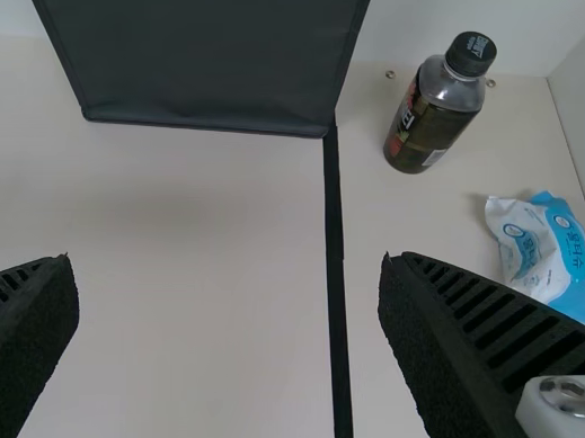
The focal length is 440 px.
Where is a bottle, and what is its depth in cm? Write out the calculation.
Location: (435, 115)
Endpoints: (407, 173), (477, 33)
Size in the image = √((477 − 407)² + (173 − 33)²) = 157 px
True size ≈ 16.5 cm
Depth = focal length × true size / size in the image = 440 × 16.5 / 157 = 46.2 cm
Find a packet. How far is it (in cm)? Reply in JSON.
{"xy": [550, 257], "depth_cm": 42.0}
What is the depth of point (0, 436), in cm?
7.8
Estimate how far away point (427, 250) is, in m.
0.487
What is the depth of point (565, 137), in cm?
56.9
